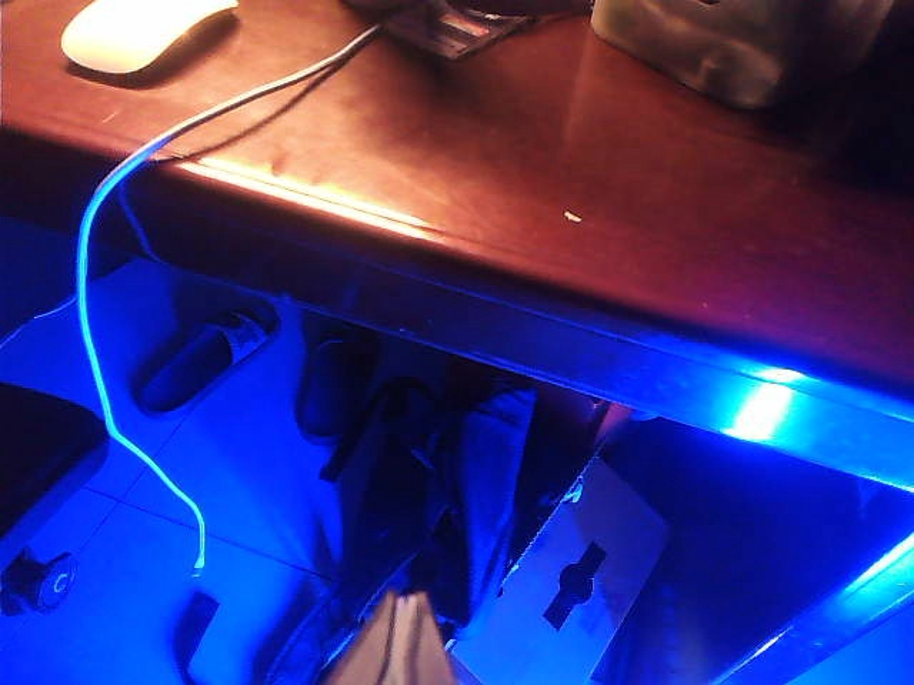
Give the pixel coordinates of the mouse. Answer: (136, 27)
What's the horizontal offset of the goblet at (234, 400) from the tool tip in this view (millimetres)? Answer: The camera can't see the goblet from here.
